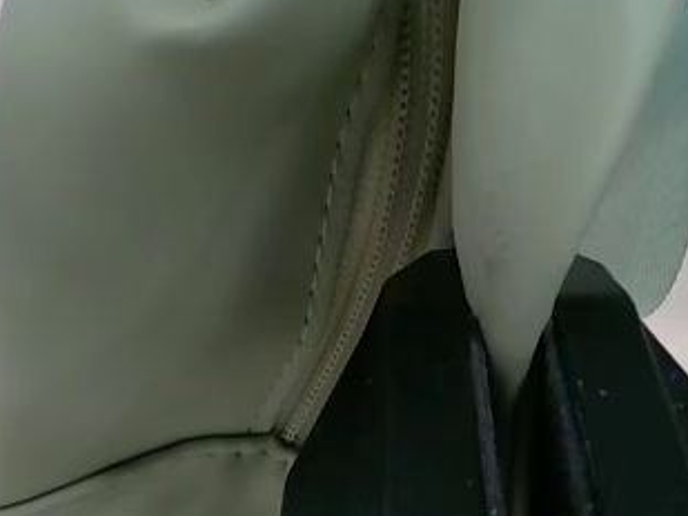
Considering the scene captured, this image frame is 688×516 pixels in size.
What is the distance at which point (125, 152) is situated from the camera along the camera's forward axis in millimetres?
86

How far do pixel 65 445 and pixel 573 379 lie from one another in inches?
2.64

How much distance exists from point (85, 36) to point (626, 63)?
0.049 meters

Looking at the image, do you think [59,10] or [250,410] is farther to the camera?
[250,410]

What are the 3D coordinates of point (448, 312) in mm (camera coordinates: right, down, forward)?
(9, 5, 73)

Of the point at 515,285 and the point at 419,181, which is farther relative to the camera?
the point at 419,181

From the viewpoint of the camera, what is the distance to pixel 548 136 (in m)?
0.073

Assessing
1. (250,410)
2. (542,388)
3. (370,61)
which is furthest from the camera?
(250,410)

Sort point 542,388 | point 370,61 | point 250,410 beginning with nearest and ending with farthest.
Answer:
point 542,388 → point 370,61 → point 250,410

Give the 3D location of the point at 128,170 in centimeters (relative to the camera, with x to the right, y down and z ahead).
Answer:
(-2.1, -0.9, 8.7)

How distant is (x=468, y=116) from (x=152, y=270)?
38 millimetres

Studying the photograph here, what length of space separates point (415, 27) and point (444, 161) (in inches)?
0.57

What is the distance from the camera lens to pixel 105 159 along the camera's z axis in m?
0.086

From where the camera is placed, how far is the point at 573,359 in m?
0.066

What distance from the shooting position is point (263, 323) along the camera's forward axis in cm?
10.4

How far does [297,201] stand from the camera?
9.5 cm

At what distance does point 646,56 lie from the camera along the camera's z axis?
0.245 ft

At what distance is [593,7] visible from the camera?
75mm

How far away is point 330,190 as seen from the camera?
0.096 meters

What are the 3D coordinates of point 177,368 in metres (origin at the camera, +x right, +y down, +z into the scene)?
(-0.019, 0.013, 0.104)

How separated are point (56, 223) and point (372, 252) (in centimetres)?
3.4

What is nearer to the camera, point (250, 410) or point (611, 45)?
point (611, 45)

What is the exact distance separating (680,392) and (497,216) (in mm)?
21
